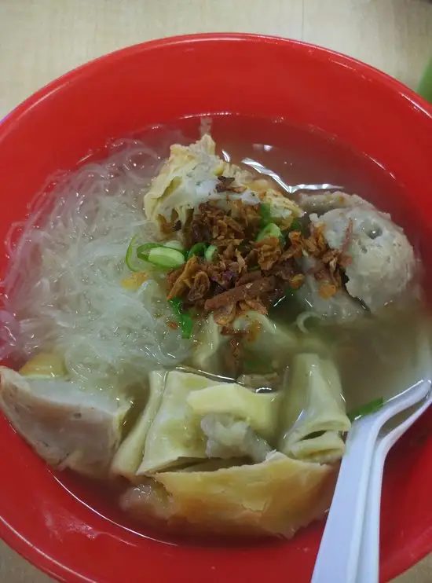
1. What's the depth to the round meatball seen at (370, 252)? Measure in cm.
29.5 centimeters
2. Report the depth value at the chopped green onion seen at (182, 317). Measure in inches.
12.0 inches
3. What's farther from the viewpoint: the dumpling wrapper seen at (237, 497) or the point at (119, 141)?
the point at (119, 141)
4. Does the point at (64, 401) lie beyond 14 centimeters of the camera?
yes
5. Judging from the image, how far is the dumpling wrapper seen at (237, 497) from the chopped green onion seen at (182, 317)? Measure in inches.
2.8 inches
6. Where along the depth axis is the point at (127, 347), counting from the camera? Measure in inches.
12.1 inches
